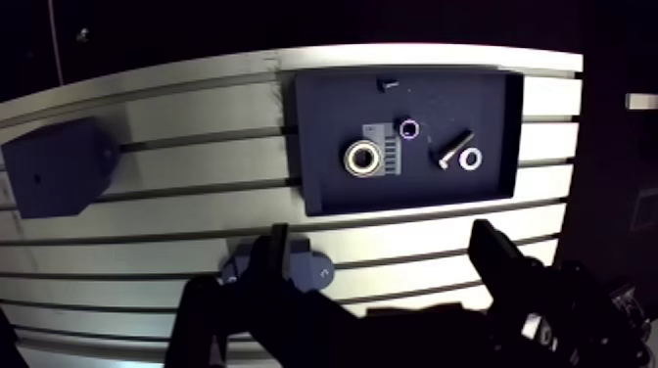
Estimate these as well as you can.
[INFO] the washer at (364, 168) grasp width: 3.4 centimeters
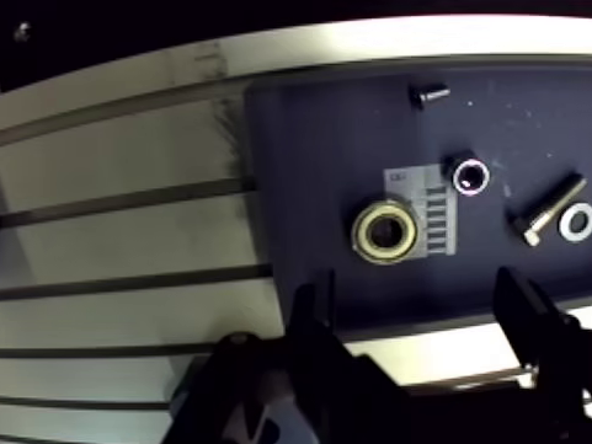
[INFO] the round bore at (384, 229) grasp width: 3.1 centimeters
